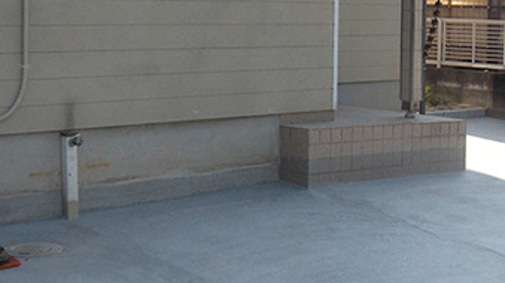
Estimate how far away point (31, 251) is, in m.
5.616
